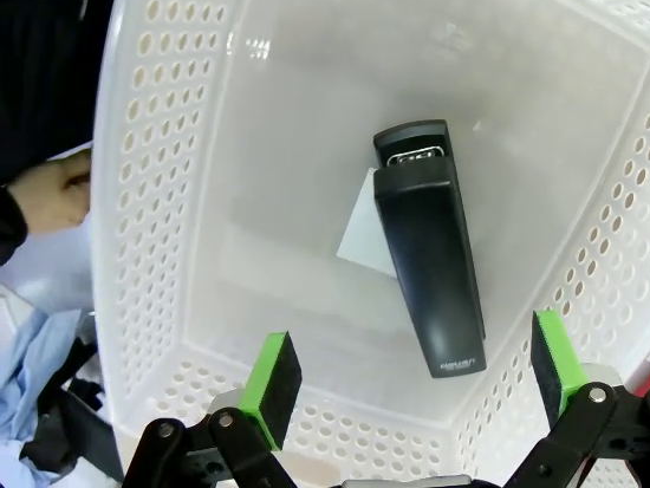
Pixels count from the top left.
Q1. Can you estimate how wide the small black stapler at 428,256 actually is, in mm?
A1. I'd put it at 29 mm.

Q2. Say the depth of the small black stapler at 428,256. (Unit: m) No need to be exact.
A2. It's roughly 0.16 m from the lens.

